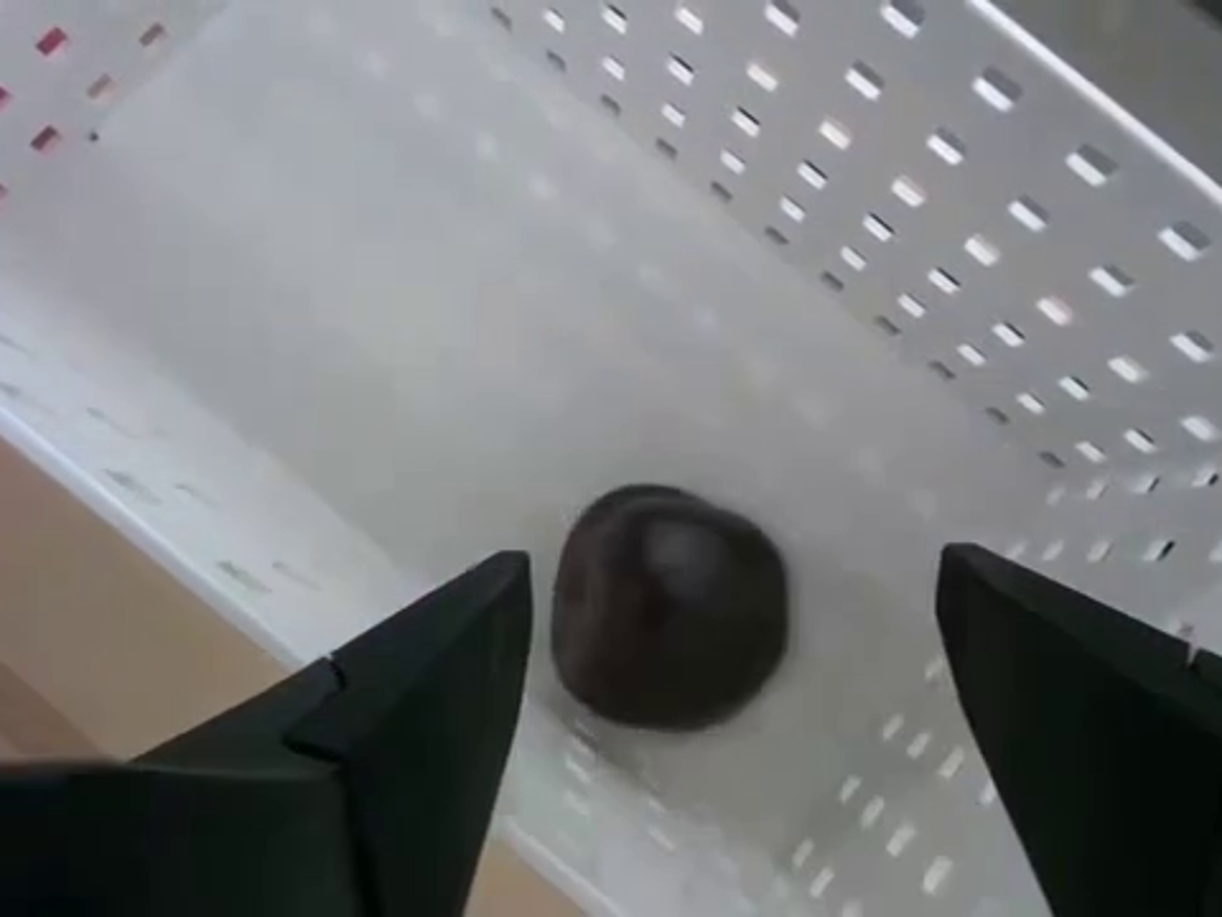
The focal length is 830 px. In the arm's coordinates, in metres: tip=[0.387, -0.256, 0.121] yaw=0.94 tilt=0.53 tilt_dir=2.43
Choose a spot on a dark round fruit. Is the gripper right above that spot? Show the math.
Dark round fruit: pixel (668, 607)
Going straight down, the gripper lands at: (701, 593)
Offset right in the image ≈ -0.008 m
Offset up in the image ≈ -0.003 m
Image right, in the arm's axes = (cos(yaw), sin(yaw)) = (cos(0.94), sin(0.94)) = (0.590, 0.808)
Image up, in the arm's axes = (-sin(yaw), cos(yaw)) = (-0.808, 0.590)
Move = offset right * image right + offset up * image up = -0.008 * (0.590, 0.808) + (-0.003) * (-0.808, 0.590) = (-0.002, -0.008) m
New position = tip + move = (0.387, -0.256) + (-0.002, -0.008) = (0.385, -0.264) m
Length of the move = sqrt((-0.002)^2 + (-0.008)^2) = 0.008 m
Lined up (within 0.02 m)? 0.008 < 0.02, so yes
